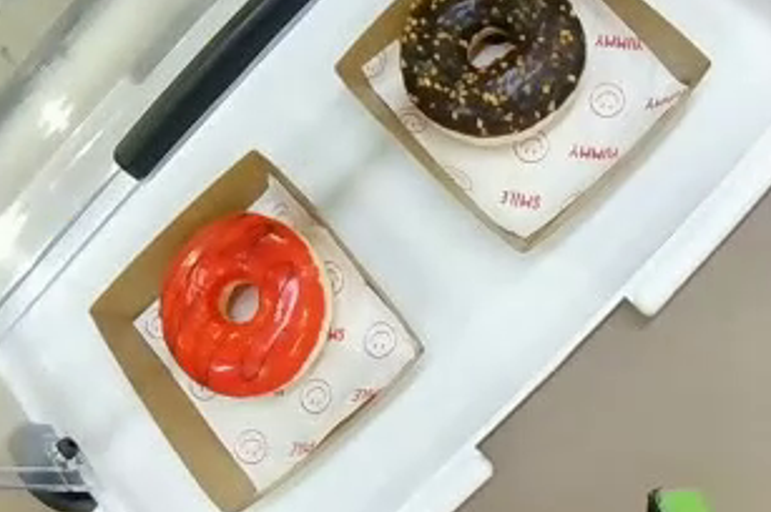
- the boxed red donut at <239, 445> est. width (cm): 13.1
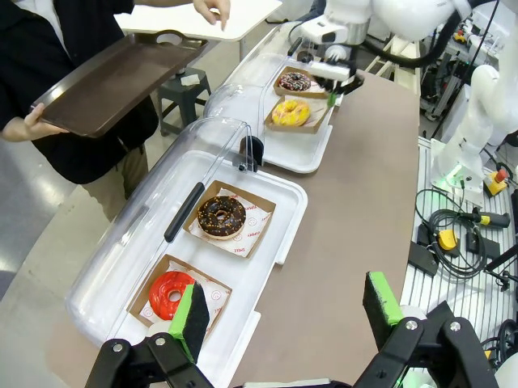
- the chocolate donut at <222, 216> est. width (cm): 9.3
